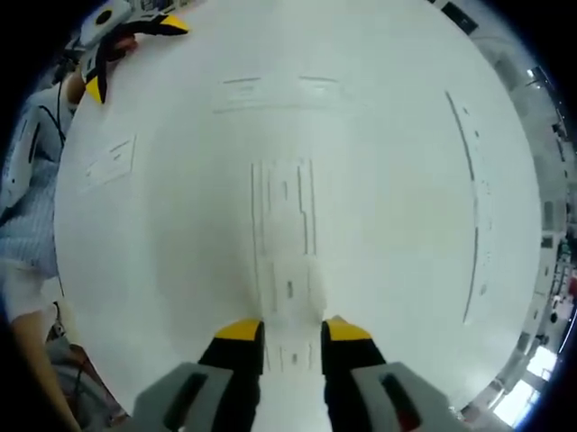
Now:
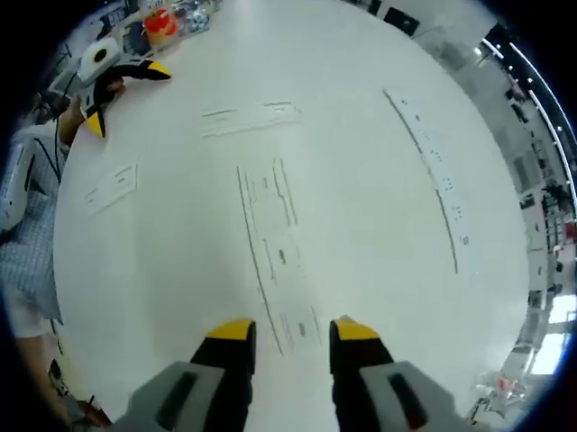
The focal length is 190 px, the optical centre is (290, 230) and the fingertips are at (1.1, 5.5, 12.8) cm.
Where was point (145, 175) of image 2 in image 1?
[147, 151]
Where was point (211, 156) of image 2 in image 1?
[224, 138]
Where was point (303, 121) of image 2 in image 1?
[348, 108]
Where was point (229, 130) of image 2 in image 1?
[253, 105]
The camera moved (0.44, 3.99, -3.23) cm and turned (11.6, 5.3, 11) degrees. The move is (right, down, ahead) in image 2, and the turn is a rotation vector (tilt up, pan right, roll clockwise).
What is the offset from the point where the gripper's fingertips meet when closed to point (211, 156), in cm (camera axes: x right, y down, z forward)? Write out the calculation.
In image 1: (224, 138)
Lens distortion: large, but it has little effect on this depth
With the camera's turn undone = (224, 138) rotated by (-11.6, -5.3, -11) degrees = (196, 194)
Parallax in y = 194 - 156 = 38 px
Pixels from centre = 194 - 230 = -36 px
Depth = (focal length * move down - pixels from centre * move ahead) / parallax = (190 * 3.99 - (-36) * (-3.23)) / 38 = (758.1 - 116.28) / 38 = 641.82 / 38 = 16.9 cm
Right of the camera: about -7.9 cm
Down from the camera: about -7.5 cm
Offset = (right, down, depth) - fingertips = (-7.9, -7.5, 16.9) - (1.1, 5.5, 12.8) = (-9.0, -13.0, 4.1) cm
Between the fingers? no
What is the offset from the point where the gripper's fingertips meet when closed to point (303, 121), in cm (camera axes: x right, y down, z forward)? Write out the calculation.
In image 1: (348, 108)
Lens distortion: too large to triangulate
Estimated depth: about 18.2 cm
Right of the camera: about 1.4 cm
Down from the camera: about -12.0 cm
Offset = (right, down, depth) - fingertips = (1.4, -12.0, 18.2) - (1.1, 5.5, 12.8) = (0.3, -17.5, 5.4) cm
Between the fingers? no
